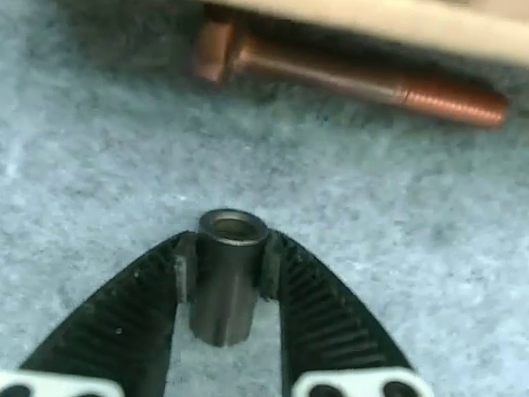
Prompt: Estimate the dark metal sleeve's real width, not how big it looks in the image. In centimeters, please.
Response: 1.6 cm

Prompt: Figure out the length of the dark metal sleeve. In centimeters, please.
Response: 3.7 cm

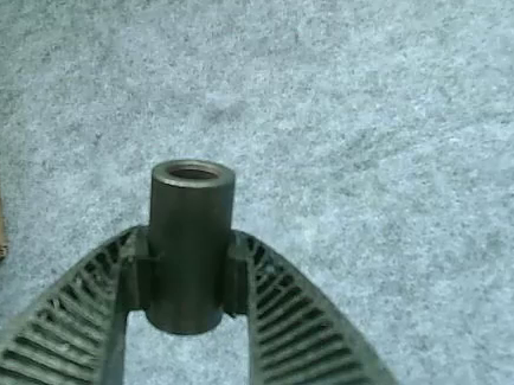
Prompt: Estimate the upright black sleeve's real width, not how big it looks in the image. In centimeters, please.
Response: 1.7 cm

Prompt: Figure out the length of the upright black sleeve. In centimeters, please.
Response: 3.8 cm

